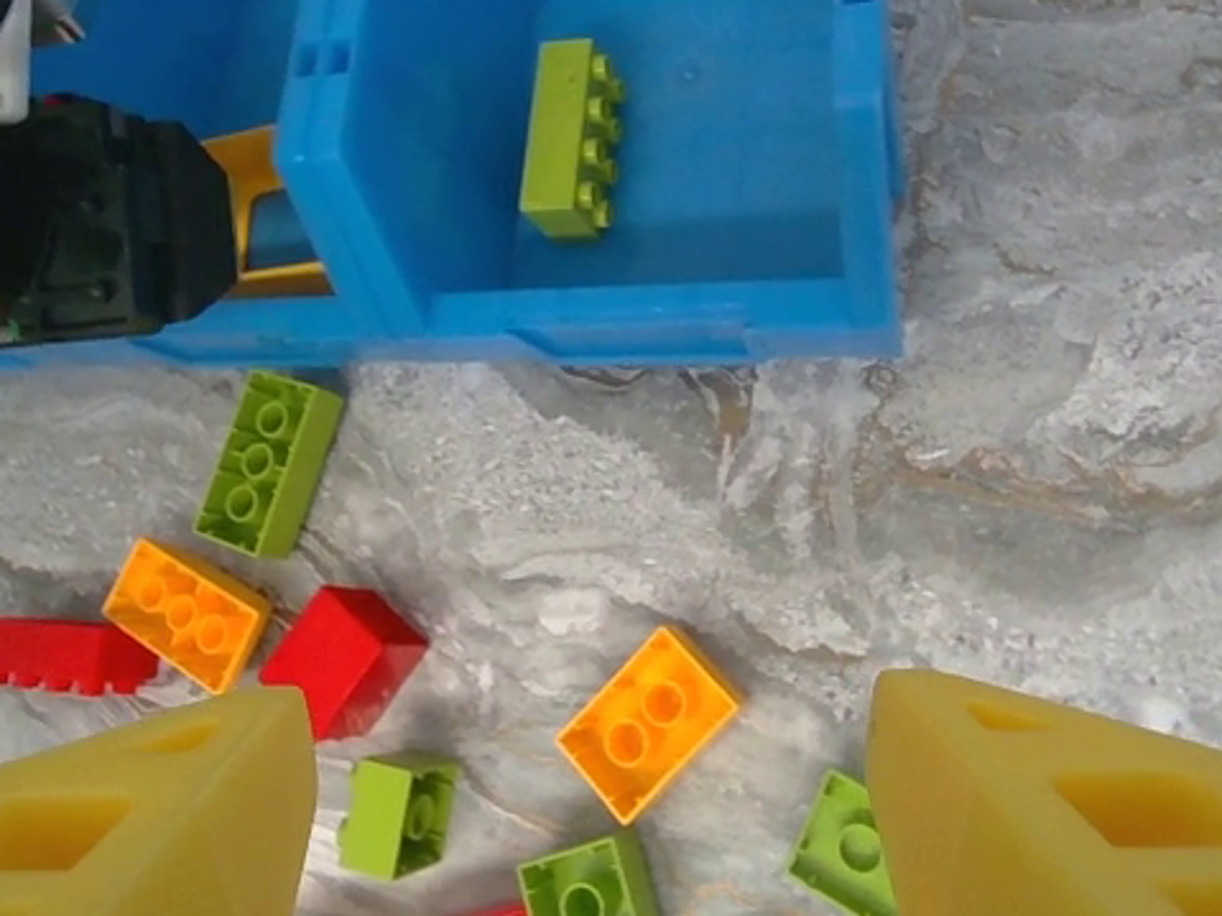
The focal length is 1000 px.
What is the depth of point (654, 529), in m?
0.325
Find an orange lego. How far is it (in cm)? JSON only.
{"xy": [646, 725], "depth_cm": 29.0}
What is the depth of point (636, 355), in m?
0.314
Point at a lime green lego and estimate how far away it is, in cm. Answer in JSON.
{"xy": [575, 133], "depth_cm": 33.5}
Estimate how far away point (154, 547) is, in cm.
36.3
